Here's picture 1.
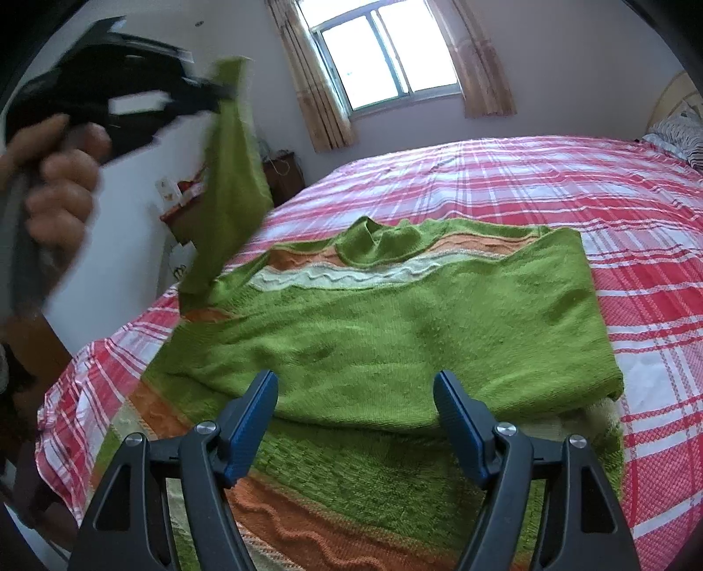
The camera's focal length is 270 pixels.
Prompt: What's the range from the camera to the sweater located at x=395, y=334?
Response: 0.173 m.

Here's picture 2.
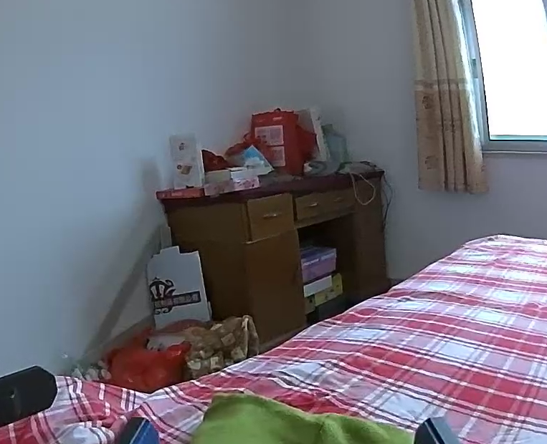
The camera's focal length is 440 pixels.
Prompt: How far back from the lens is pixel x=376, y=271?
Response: 2.492 m.

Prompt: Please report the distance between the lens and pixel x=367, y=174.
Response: 2.404 m.

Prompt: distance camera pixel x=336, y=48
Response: 2.627 m.

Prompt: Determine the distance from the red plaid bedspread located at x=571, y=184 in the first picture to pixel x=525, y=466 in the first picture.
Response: 0.463 m.

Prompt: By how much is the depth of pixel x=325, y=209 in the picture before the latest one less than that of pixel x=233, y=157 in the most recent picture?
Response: 1.779 m.

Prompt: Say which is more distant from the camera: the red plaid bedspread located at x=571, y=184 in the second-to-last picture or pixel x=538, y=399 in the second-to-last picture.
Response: The red plaid bedspread located at x=571, y=184 in the second-to-last picture.

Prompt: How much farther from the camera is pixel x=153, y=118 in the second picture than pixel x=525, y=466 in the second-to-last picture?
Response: 2.024 m.

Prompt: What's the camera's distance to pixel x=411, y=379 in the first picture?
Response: 0.140 m.

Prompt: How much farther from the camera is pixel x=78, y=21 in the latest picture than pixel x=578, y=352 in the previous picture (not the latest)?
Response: 1.675 m.

